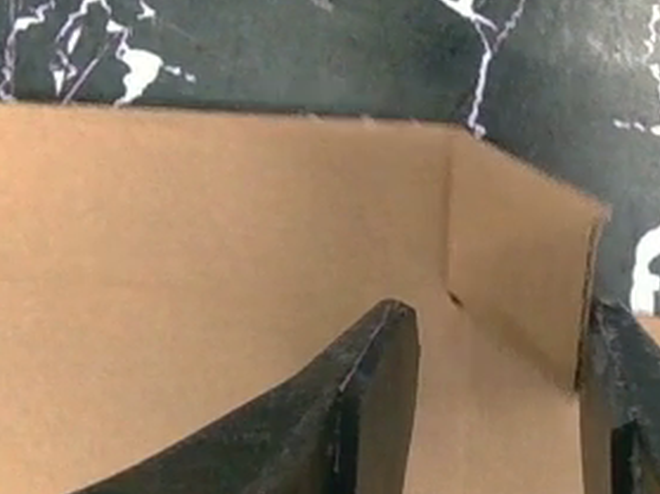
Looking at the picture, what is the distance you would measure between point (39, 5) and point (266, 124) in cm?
3.8

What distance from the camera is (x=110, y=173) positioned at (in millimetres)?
169

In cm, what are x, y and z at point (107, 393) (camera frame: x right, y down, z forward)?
(-3.5, 2.4, 17.9)

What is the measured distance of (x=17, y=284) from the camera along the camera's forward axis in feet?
0.580

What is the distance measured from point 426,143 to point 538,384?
0.143 ft

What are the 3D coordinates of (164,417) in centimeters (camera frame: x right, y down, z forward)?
(-2.6, 2.8, 17.9)

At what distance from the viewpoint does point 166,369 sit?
176 millimetres

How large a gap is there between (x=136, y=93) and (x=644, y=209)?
81mm

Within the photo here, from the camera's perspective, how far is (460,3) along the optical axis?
15.4 cm

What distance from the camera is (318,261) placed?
16.7 centimetres

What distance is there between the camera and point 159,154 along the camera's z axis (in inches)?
6.59

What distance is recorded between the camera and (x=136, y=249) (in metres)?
0.172

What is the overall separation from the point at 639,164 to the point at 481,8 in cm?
3.5

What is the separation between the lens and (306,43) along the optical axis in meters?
0.160

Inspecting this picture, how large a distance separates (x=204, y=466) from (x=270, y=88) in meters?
0.085

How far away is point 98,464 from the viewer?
183 millimetres

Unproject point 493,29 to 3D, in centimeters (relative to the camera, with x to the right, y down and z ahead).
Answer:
(2.5, -3.3, 15.4)

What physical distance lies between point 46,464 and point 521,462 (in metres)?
0.079
